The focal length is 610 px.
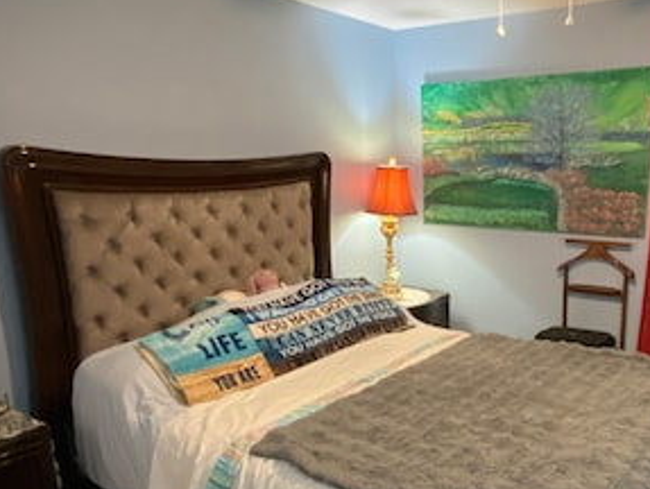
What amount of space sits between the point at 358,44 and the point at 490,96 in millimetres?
845

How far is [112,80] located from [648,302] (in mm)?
2717

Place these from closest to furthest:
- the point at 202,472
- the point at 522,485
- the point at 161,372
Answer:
the point at 522,485 → the point at 202,472 → the point at 161,372

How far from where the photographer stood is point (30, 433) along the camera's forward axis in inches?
84.7

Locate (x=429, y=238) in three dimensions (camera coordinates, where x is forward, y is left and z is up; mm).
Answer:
(3958, -719, 26)

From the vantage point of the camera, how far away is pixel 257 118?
3.26 meters

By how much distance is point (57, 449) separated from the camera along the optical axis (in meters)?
2.53

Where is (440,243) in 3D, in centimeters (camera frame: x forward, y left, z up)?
(391, -78, 0)

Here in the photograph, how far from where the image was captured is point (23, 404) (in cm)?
255

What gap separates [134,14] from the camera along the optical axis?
9.14ft

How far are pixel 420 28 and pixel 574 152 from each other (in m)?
1.28

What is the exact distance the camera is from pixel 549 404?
1.90m

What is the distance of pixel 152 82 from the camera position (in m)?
2.86

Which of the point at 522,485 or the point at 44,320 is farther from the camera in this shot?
the point at 44,320

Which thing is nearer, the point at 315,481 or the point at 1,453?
the point at 315,481

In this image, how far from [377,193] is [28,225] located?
6.05 ft

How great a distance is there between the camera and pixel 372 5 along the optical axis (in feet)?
11.1

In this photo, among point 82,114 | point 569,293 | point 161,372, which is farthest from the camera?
point 569,293

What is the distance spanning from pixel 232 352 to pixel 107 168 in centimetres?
89

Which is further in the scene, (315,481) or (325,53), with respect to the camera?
(325,53)

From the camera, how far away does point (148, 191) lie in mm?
2757

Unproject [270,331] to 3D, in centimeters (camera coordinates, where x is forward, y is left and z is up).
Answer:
(248, 18, -36)

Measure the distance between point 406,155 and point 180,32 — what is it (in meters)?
1.61
